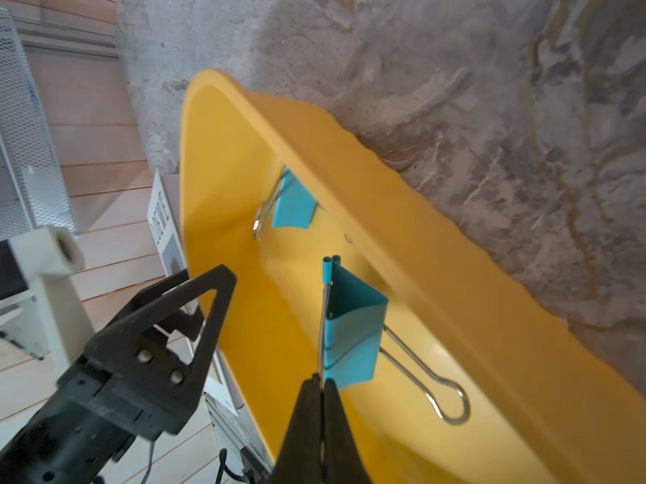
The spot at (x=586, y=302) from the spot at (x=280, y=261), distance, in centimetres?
17.8 cm
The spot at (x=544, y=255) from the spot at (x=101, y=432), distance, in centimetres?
24.5 cm
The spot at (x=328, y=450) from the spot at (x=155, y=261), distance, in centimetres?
65.1 cm
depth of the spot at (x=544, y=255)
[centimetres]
9.6 cm
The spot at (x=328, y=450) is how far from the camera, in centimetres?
6.4 cm
